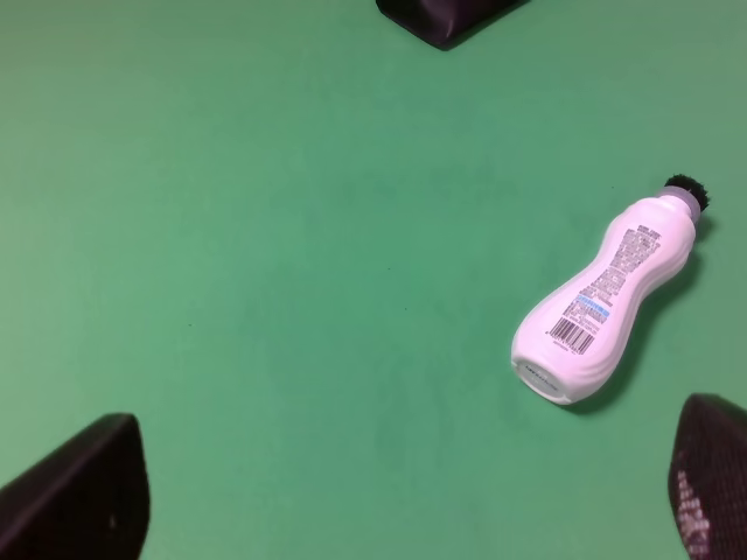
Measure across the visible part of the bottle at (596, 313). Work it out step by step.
True span ≈ 14.4 cm
Edges: (532, 387), (705, 190)
Span in pixels = sqrt((705 - 532)^2 + (387 - 190)^2) = 262 px
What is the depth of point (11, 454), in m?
0.357
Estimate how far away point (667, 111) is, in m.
0.447
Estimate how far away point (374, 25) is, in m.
0.497
